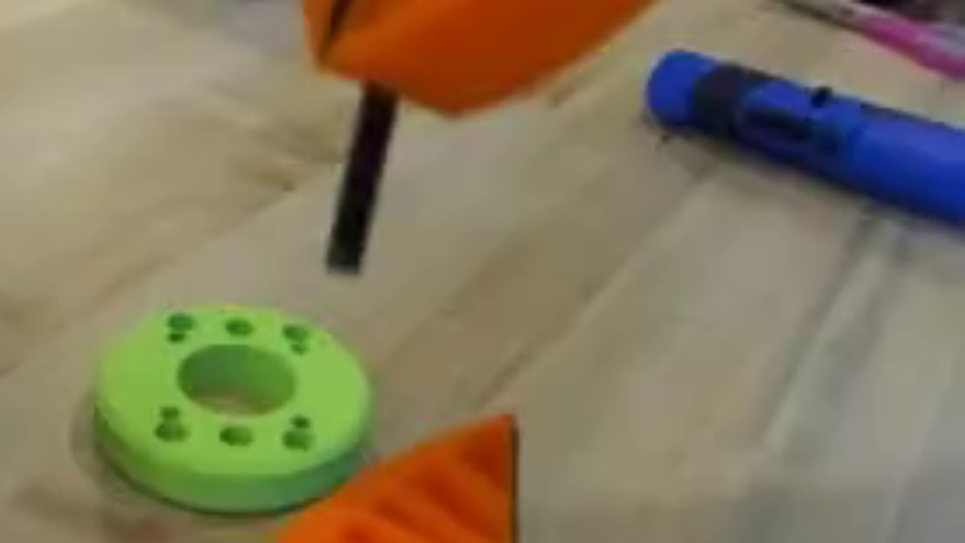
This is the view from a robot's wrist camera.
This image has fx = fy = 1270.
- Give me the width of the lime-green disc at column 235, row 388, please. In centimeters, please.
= 8.3
